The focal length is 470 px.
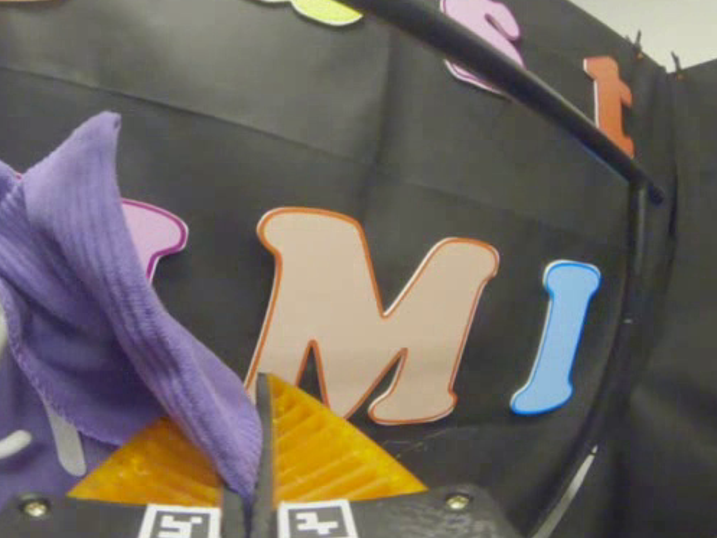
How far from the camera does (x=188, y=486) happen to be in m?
0.087

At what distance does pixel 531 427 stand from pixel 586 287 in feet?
0.871

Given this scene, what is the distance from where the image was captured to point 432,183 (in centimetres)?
58.2

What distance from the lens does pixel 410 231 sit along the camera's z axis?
21.89 inches

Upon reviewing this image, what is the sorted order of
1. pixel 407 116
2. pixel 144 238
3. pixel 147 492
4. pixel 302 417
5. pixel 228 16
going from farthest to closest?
pixel 407 116, pixel 228 16, pixel 144 238, pixel 302 417, pixel 147 492

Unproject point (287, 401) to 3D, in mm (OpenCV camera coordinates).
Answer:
(-19, 46, 132)

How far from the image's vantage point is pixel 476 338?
24.09 inches

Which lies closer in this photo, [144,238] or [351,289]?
[144,238]

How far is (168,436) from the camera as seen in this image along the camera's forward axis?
106mm

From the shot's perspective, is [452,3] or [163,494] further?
[452,3]

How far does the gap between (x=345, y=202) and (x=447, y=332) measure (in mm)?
232

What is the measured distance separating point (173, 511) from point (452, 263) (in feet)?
1.743

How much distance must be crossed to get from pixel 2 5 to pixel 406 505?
64.8cm

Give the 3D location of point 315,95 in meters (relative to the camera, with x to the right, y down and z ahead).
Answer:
(-0.046, -0.235, 0.515)

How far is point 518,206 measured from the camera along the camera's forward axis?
0.654 meters

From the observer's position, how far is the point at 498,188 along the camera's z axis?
63.9 centimetres

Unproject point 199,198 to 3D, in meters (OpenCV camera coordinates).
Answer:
(-0.162, -0.081, 0.445)

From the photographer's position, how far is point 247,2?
48.7cm

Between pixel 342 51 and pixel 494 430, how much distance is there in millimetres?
652

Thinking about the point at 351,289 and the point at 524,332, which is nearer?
the point at 351,289

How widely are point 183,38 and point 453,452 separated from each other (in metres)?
0.723

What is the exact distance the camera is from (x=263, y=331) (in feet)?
1.546

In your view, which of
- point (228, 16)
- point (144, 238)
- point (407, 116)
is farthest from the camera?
point (407, 116)
